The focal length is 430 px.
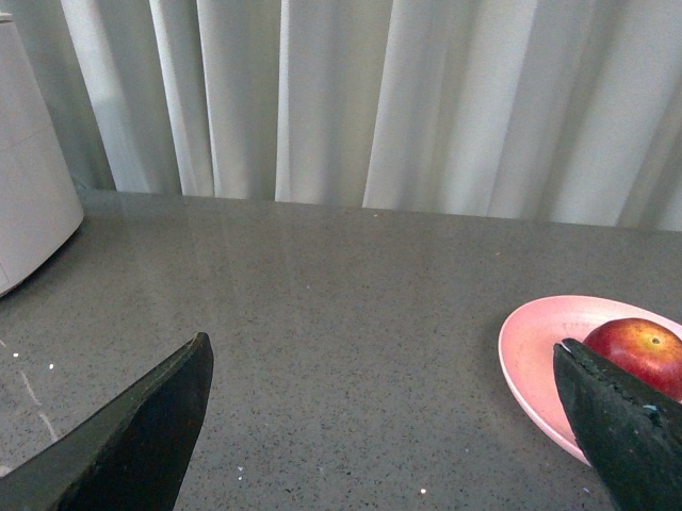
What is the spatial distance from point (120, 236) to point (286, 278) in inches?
11.47

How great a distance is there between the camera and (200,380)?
0.308ft

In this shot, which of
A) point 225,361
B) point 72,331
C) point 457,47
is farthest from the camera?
point 457,47

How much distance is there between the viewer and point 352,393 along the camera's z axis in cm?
39.2

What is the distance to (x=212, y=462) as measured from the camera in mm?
332

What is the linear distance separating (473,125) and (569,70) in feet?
0.465

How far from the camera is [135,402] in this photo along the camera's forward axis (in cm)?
7.5

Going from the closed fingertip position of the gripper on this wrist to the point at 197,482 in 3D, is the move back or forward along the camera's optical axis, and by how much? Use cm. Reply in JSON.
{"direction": "forward", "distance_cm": 21.6}

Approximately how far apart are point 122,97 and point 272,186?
276mm

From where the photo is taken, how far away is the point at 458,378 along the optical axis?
408mm

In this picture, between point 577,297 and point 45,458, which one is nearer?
point 45,458

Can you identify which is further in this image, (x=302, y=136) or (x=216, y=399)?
(x=302, y=136)

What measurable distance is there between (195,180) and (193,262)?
225 mm

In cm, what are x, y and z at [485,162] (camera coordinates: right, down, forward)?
(22.5, -15.4, 65.7)

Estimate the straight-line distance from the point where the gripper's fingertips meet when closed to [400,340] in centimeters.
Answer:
36.2

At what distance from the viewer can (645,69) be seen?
564mm

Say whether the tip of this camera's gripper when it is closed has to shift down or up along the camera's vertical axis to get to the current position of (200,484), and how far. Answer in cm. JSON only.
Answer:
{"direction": "down", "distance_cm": 14.6}

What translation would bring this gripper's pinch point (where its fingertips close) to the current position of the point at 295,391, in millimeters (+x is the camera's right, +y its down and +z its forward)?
(-50, 99, 292)

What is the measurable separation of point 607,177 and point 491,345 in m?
0.390

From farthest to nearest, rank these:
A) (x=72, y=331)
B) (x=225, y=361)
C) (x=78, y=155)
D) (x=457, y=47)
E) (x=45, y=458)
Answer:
(x=78, y=155)
(x=457, y=47)
(x=72, y=331)
(x=225, y=361)
(x=45, y=458)

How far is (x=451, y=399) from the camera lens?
0.386m

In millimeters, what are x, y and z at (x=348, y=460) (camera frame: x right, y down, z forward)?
(7, 157, 334)

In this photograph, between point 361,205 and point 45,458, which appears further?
point 361,205

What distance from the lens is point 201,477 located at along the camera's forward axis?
32.2 cm

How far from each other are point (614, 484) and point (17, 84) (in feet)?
2.169

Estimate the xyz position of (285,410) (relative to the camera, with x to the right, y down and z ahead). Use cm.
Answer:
(-4.9, 13.1, 37.5)

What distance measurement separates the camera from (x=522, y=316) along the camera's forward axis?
454 mm
